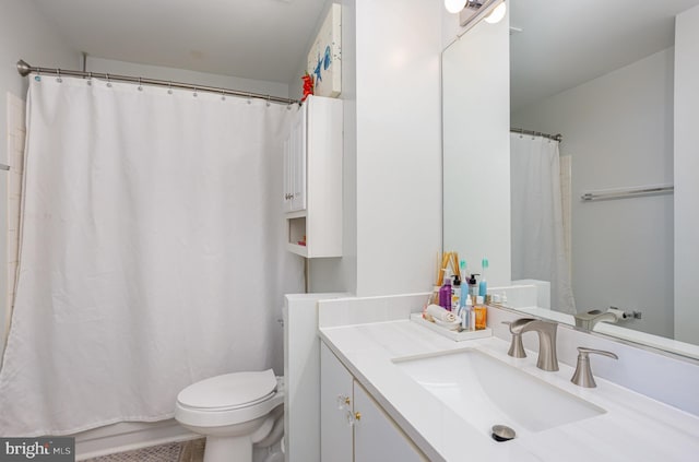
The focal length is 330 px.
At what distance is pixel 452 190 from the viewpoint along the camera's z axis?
4.64ft

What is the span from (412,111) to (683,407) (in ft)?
3.94

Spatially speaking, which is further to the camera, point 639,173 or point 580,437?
point 639,173

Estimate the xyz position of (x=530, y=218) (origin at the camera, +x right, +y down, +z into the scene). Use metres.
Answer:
(0.60, -0.04, 1.10)

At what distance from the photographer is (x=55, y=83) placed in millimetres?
1650

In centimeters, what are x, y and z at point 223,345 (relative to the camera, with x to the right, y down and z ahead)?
(-71, 64, 187)

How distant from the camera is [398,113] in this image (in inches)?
54.2

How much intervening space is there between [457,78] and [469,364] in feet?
3.66

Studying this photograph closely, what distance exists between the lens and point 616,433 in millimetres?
605

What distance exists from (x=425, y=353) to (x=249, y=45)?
2.19 metres

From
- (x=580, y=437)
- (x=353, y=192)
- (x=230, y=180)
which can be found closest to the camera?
(x=580, y=437)

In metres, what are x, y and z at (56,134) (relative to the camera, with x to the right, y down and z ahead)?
(-1.47, -0.48, 1.66)

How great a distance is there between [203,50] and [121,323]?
1.80 metres

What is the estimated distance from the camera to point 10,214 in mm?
1602

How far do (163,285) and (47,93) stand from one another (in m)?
1.10

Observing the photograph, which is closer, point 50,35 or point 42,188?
point 42,188

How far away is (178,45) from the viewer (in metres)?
2.19

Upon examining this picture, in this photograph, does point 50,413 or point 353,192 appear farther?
point 50,413

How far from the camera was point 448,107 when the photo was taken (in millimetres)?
1421

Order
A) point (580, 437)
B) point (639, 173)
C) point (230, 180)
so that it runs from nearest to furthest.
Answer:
1. point (580, 437)
2. point (639, 173)
3. point (230, 180)

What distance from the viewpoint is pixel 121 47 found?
7.23 feet

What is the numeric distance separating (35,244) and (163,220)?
57 centimetres

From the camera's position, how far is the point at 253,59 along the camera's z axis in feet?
7.80
